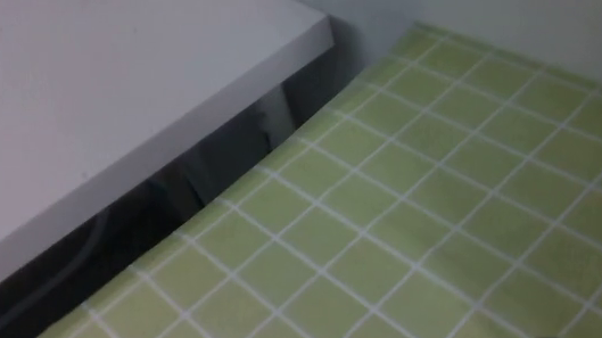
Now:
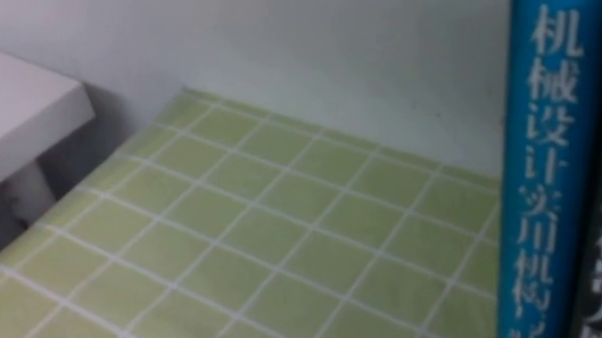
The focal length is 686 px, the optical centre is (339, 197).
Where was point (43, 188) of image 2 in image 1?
[284, 107]
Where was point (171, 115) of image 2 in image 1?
[402, 48]
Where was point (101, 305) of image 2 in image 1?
[345, 208]
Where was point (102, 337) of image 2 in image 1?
[346, 233]
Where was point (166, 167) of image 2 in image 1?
[398, 95]
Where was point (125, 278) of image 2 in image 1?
[364, 188]
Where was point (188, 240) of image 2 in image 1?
[415, 161]
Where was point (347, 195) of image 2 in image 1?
[564, 130]
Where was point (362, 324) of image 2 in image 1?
[569, 248]
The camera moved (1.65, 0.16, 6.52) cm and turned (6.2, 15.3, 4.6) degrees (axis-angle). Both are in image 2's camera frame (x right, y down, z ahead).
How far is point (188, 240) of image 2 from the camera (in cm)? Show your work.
In image 1: (415, 161)
Lens distortion: small
With the camera's turn undone = (415, 161) rotated by (-6.2, -15.3, -4.6) degrees = (230, 237)
Shift in x = 230 - 188 = 42 px
Pixels from centre = 230 - 339 = -109 px
Depth = (focal length * move right - pixels from centre * move ahead) / shift = (686 * 1.65 - (-109) * 6.52) / 42 = (1131.9 - (-710.68)) / 42 = 1842.58 / 42 = 43.9 cm
